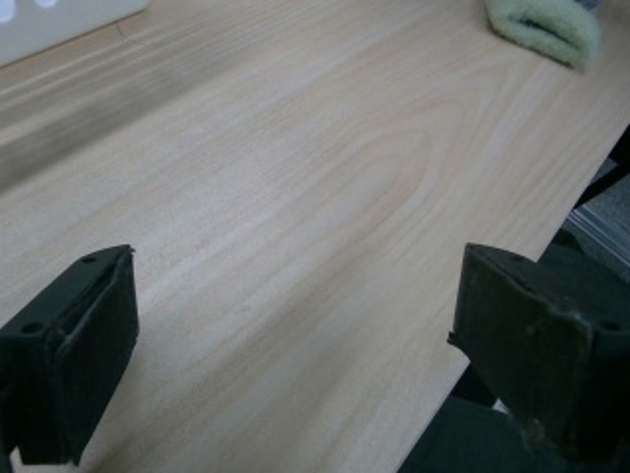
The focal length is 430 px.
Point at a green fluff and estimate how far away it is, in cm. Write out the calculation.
Position in the image: (550, 24)
Endpoints: (499, 33), (599, 33)
Span in the image = 599 - 499 = 100 px
Real span ≈ 4.9 cm
Depth = focal length · real span / span in the image = 430 · 4.9 / 100 = 21.1 cm
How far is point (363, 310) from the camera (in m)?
0.130
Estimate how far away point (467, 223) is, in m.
0.157
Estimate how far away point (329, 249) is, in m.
0.138
